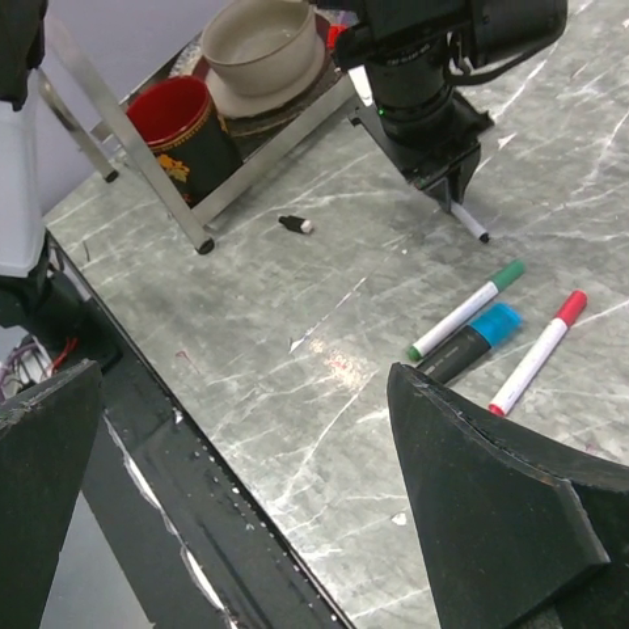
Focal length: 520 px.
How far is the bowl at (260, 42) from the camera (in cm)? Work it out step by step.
True span ≈ 14.4 cm
Edge pixels: (202, 48), (316, 48)
Apparent span = 316 - 202 = 114 px
Distance from the camera = focal length × true span / apparent span = 520 × 14.4 / 114 = 65.7 cm
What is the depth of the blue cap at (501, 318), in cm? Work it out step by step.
True span ≈ 3.2 cm
Edge pixels: (484, 336), (511, 308)
Apparent span = √((511 - 484)² + (336 - 308)²) = 39 px
Distance from the camera = focal length × true span / apparent span = 520 × 3.2 / 39 = 42.7 cm
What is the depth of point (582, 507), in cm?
5.9
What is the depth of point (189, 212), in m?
0.569
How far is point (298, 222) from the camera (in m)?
0.557
